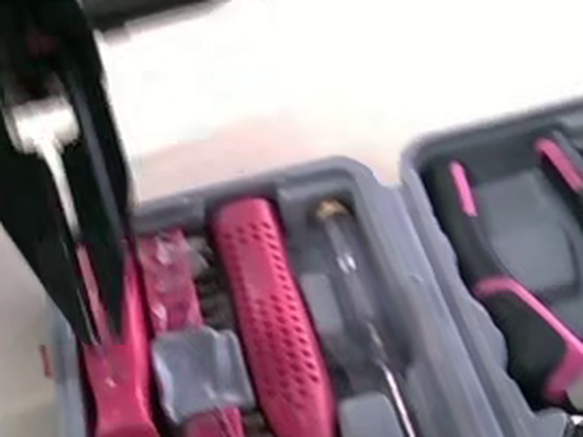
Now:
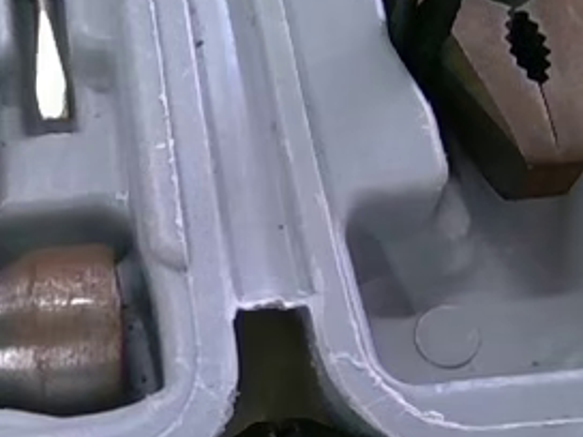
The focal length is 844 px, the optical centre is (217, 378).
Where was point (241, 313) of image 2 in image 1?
out of view
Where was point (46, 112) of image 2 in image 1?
out of view
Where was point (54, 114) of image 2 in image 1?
out of view
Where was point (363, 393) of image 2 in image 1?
out of view
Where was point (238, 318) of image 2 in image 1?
out of view
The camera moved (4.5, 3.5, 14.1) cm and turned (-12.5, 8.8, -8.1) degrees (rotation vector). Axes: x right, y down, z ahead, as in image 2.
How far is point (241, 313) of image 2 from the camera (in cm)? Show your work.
Match in image 1: out of view, so can't triangulate
Depth ≈ 8.5 cm
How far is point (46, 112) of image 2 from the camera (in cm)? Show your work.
Match in image 1: out of view, so can't triangulate
Depth ≈ 9.9 cm
